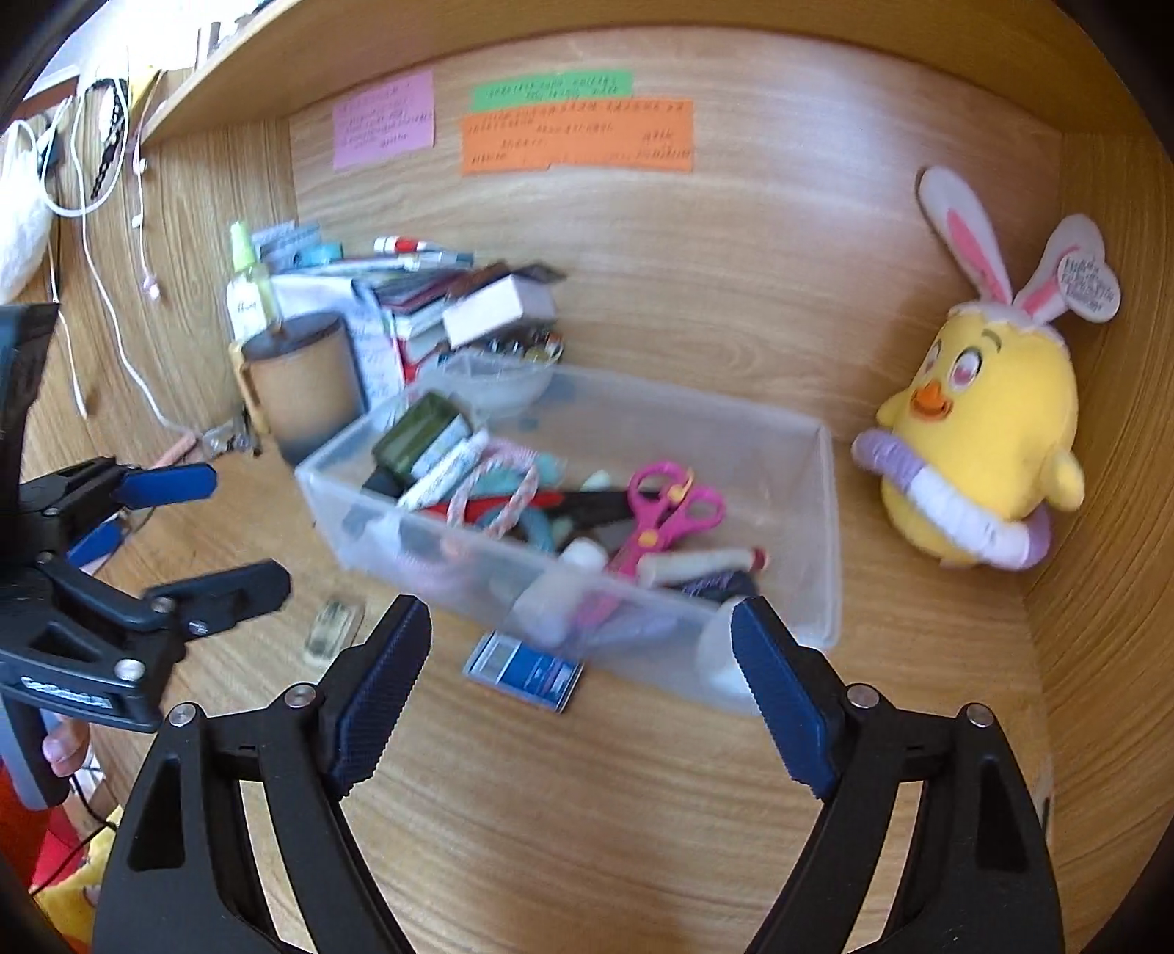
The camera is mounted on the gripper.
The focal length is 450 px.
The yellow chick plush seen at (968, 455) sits 18 cm from the camera.
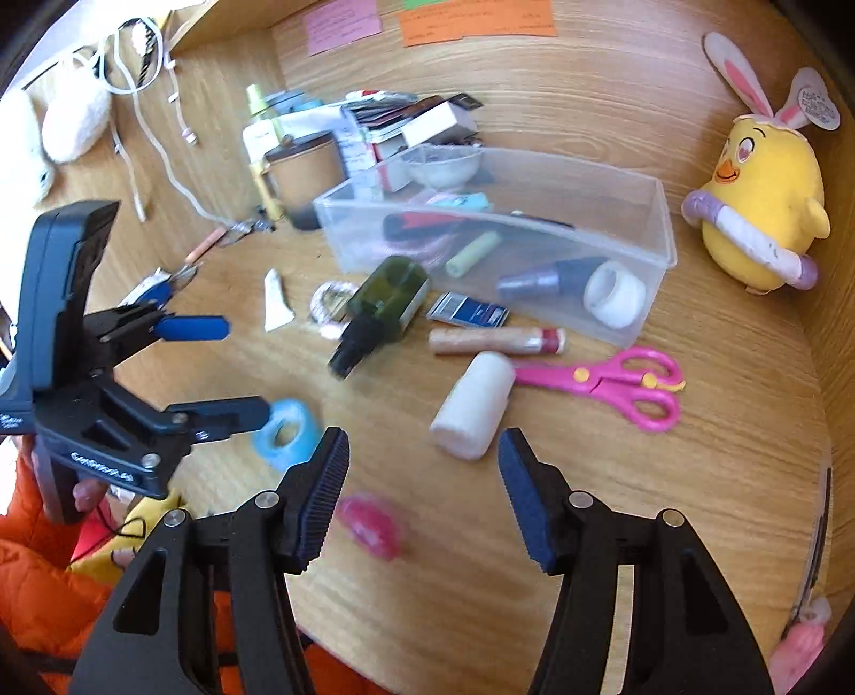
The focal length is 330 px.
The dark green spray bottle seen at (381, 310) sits 20 cm from the camera.
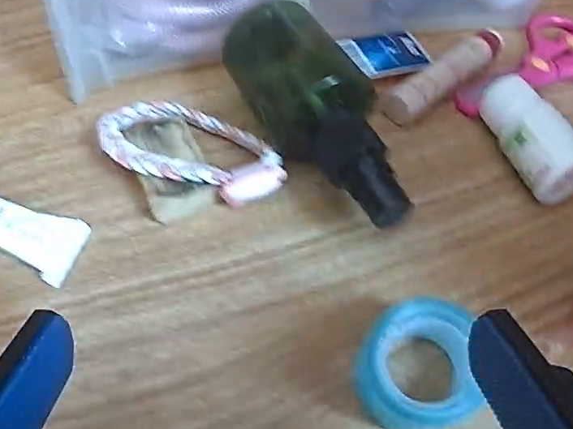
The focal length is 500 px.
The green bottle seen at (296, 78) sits 17 cm from the camera.
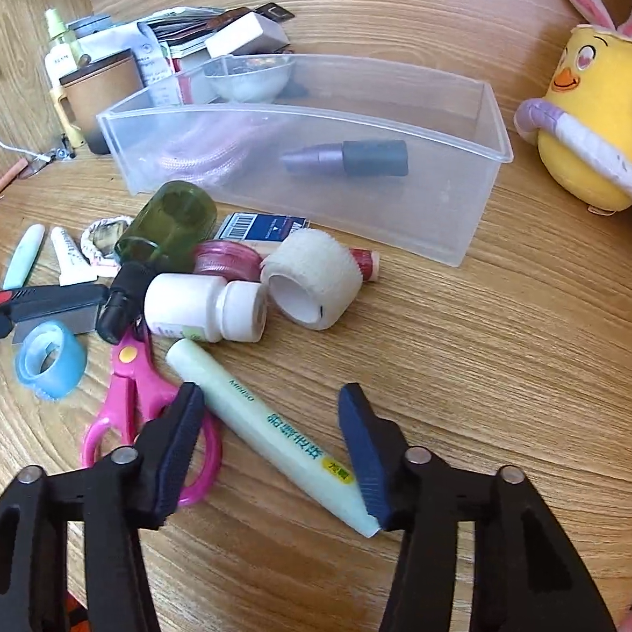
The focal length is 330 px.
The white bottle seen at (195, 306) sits 13 cm from the camera.
